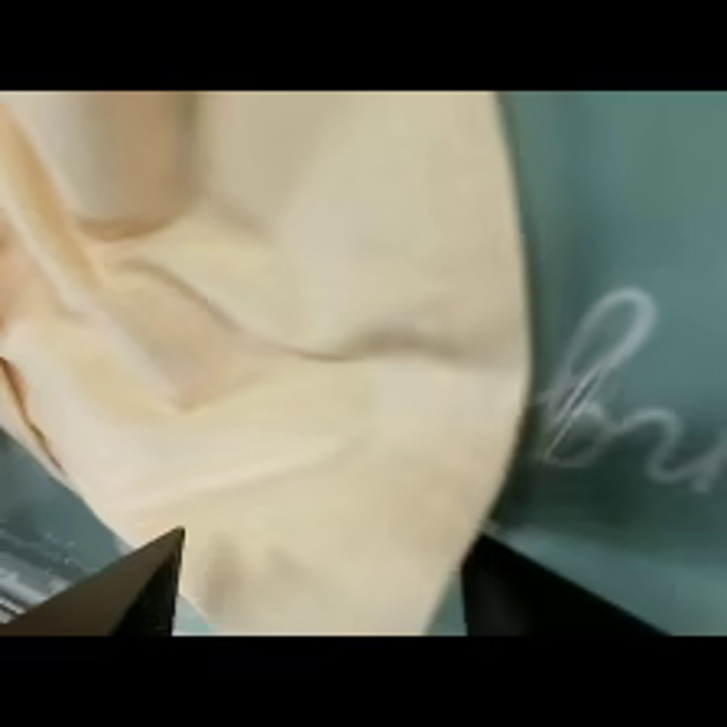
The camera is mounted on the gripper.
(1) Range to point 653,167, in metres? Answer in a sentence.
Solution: Point 653,167 is at a depth of 0.110 m.
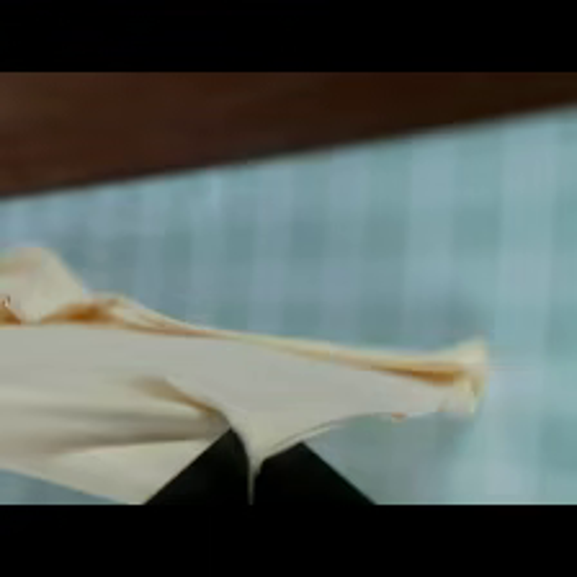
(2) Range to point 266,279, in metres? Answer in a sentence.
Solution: Point 266,279 is at a depth of 0.572 m.
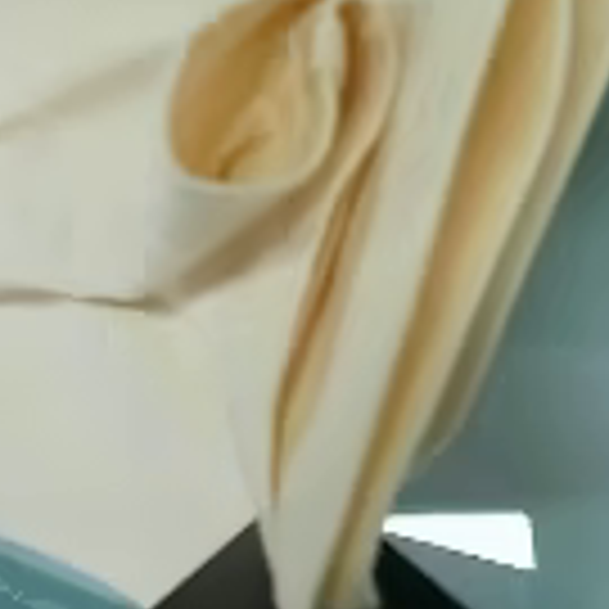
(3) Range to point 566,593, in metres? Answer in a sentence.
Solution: Point 566,593 is at a depth of 0.212 m.
